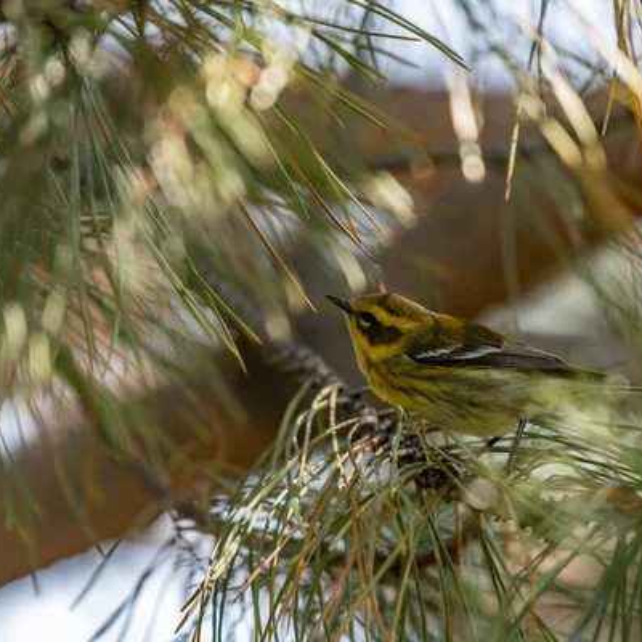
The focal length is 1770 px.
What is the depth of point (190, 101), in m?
0.458
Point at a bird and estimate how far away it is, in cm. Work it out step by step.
Location: (455, 369)
Edge pixels: (326, 296), (557, 405)
Size in the image = √((557 − 326)² + (405 − 296)²) = 255 px
True size ≈ 8.6 cm
Distance = focal length × true size / size in the image = 1770 × 8.6 / 255 = 59.7 cm
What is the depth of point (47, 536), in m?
0.705
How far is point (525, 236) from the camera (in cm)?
79.0
